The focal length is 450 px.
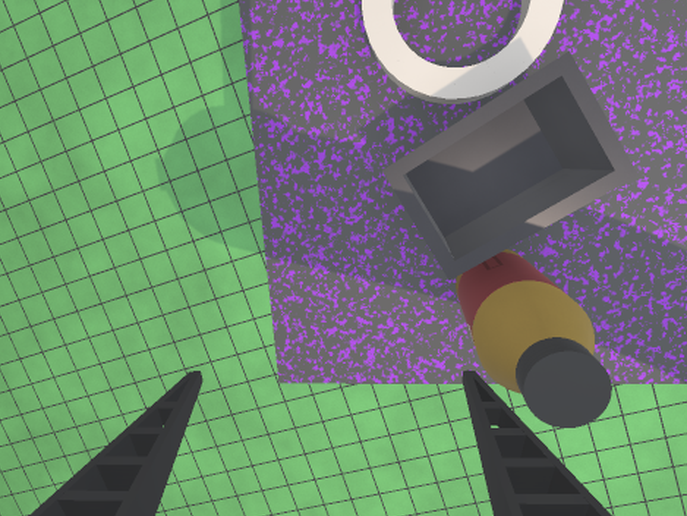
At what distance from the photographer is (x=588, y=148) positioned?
0.22 m

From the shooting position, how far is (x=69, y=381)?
0.37 meters

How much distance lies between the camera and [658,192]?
0.890ft

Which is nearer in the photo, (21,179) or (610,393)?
(610,393)

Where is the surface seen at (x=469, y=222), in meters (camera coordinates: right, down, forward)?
(0.082, -0.023, 0.289)

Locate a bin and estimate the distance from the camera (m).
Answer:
[511, 167], 0.278 m

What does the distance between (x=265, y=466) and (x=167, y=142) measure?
0.26 meters

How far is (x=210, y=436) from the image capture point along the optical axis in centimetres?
35.9

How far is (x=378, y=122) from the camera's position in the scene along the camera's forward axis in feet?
0.94

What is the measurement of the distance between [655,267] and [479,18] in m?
0.19

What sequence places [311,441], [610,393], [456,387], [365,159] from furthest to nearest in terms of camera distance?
[311,441], [456,387], [365,159], [610,393]

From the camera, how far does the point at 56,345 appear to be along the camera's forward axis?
0.36m

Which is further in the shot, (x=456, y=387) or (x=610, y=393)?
(x=456, y=387)

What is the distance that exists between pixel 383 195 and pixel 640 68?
169 millimetres

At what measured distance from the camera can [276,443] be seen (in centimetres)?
35.1

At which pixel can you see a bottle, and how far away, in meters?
[533, 340], 0.176 meters

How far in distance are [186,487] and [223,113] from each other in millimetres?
300

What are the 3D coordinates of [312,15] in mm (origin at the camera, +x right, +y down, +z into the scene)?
(-20, -154, 279)

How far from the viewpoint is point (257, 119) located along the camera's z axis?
0.30 metres
